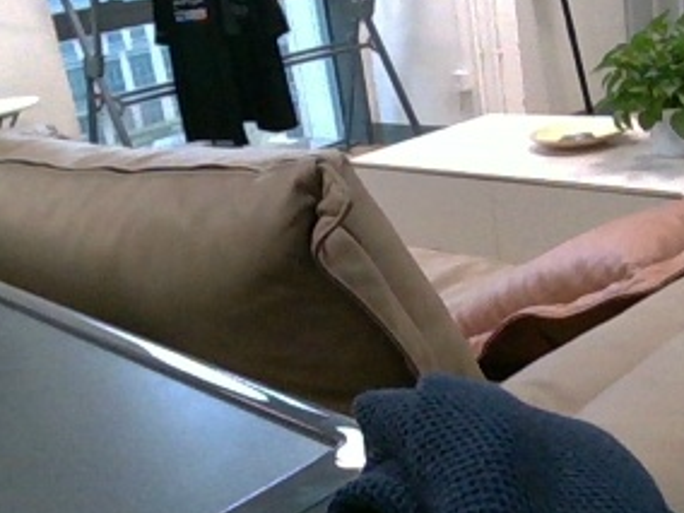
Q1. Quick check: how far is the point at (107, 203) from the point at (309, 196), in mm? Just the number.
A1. 264

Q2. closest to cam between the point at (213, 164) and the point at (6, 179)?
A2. point at (213, 164)

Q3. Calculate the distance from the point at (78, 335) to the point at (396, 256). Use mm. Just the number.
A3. 300

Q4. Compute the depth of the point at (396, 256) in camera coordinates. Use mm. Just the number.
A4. 789

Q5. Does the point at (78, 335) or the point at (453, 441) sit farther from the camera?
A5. point at (78, 335)

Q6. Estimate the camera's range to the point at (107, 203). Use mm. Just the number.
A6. 900

